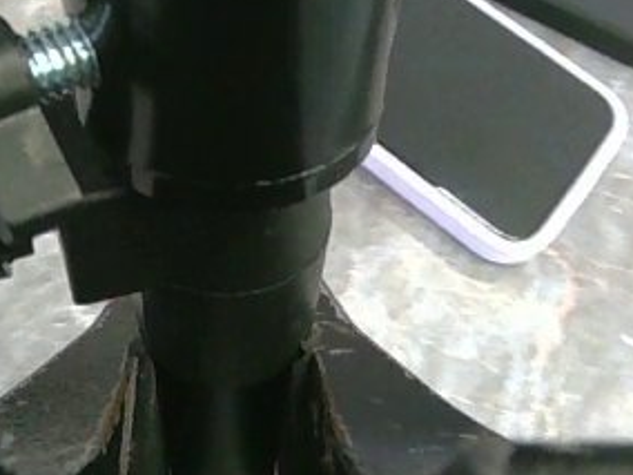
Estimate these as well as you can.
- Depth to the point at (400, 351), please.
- Depth: 24.6 cm.
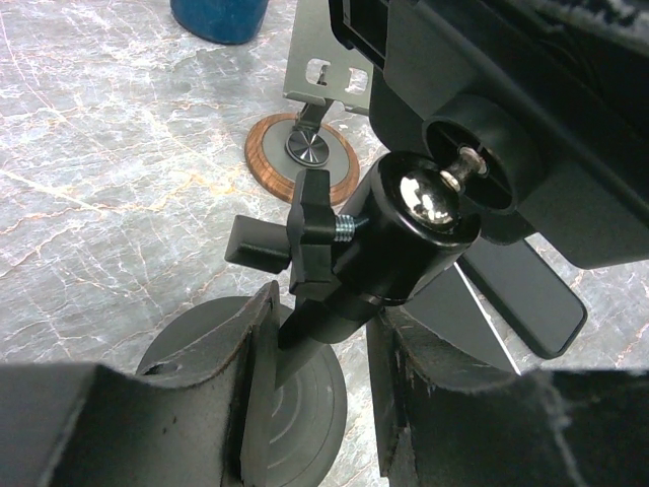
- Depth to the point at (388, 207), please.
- Depth: 8.8 cm.
